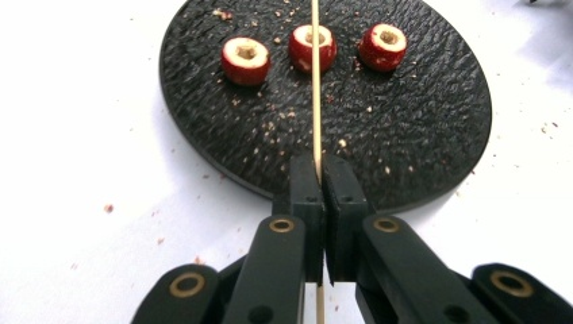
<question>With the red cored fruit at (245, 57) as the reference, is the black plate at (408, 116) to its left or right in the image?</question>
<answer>right</answer>
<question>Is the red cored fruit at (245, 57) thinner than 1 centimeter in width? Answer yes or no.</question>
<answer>no</answer>
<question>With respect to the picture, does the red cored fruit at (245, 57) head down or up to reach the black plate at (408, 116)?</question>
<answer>down</answer>
